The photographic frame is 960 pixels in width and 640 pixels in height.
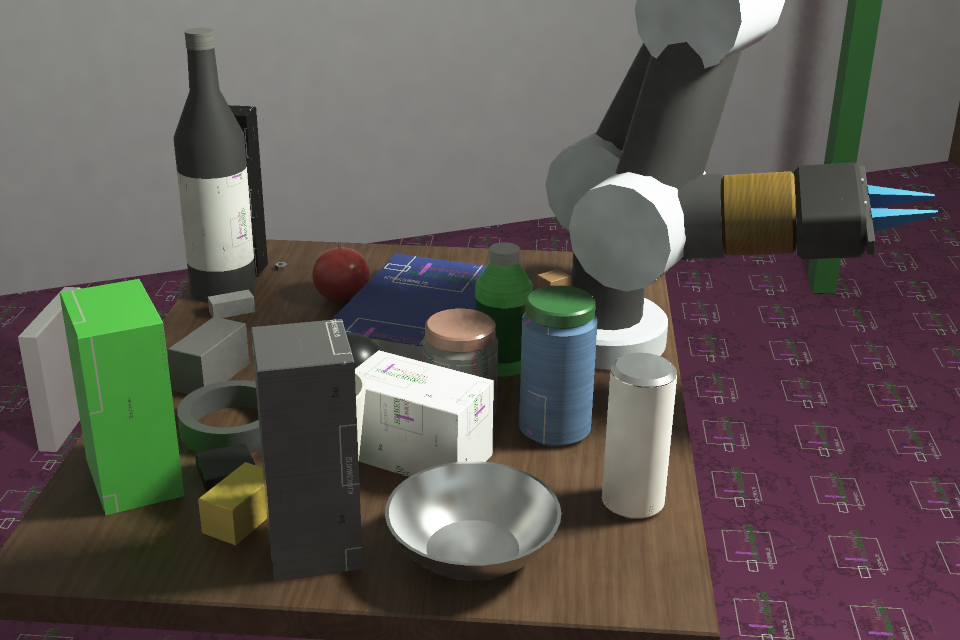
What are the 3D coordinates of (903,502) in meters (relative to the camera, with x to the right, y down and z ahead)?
(0.927, 0.400, 2.589)

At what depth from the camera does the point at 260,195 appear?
139.7 centimetres

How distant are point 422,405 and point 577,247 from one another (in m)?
0.208

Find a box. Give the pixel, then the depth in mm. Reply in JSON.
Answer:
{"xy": [423, 415], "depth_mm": 1001}

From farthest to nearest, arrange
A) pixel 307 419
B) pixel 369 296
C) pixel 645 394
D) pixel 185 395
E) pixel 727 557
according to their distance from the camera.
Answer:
pixel 727 557 → pixel 369 296 → pixel 185 395 → pixel 645 394 → pixel 307 419

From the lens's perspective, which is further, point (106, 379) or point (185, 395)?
point (185, 395)

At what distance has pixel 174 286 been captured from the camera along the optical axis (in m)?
3.544

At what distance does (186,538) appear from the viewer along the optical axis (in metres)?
0.957

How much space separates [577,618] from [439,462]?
201 millimetres

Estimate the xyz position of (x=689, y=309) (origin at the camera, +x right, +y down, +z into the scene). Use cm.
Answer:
(61.0, -3.1, 344.2)

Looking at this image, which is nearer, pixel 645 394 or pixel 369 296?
pixel 645 394

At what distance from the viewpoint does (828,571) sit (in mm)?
2373

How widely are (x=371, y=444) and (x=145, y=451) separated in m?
0.193

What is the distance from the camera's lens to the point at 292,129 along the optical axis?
3599mm

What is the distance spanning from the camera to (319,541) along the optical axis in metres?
0.903

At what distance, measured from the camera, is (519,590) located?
0.904 m

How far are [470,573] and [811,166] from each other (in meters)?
0.482

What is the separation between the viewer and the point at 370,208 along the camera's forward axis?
12.497ft
